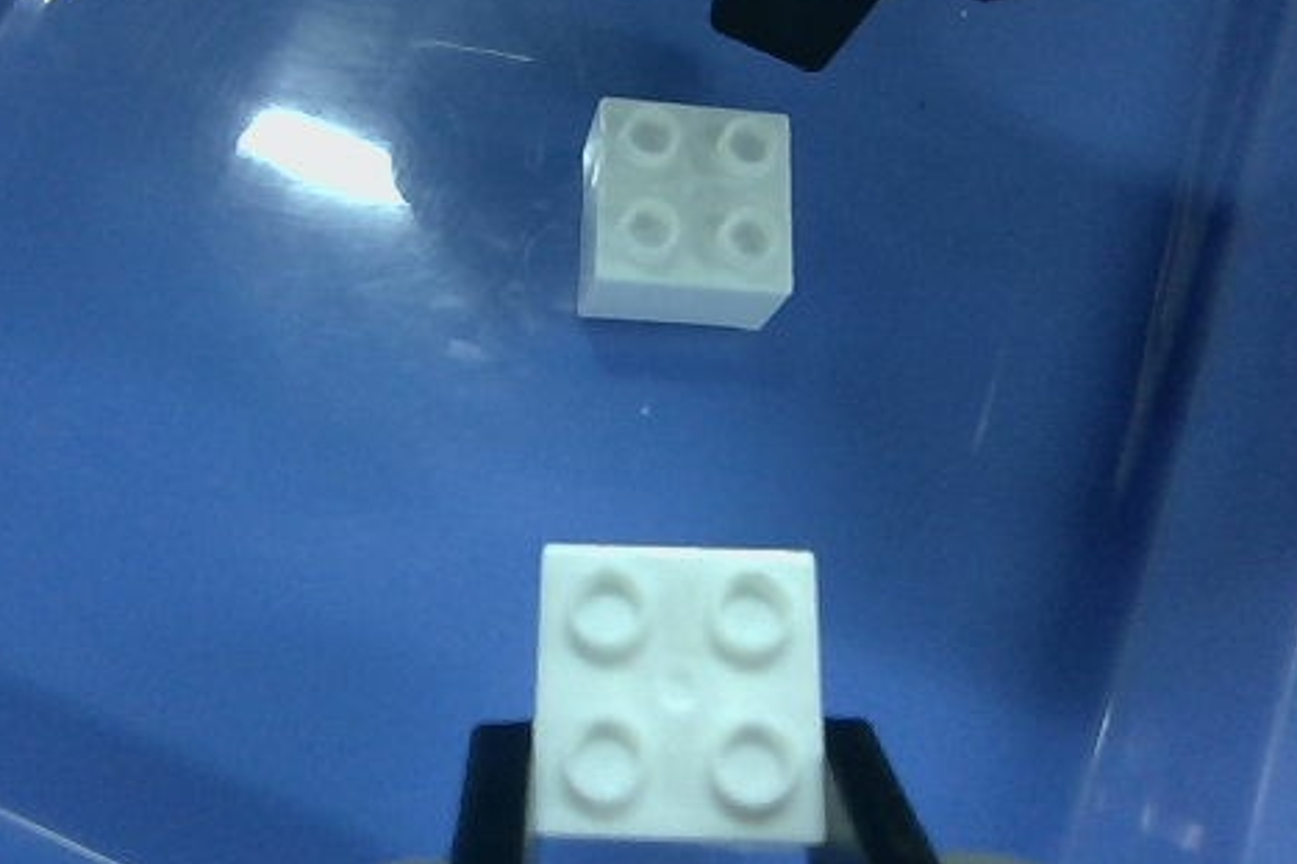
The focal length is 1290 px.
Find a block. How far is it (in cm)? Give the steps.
Location: (676, 712)
Edge pixels: (677, 839), (685, 547)
Size in the image = sqrt((685 - 677)^2 + (839 - 547)^2) = 292 px
True size ≈ 3.1 cm
Distance from the camera = focal length * true size / size in the image = 1290 * 3.1 / 292 = 13.7 cm
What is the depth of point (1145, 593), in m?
0.21
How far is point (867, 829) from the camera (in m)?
0.13
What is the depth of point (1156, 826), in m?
0.19
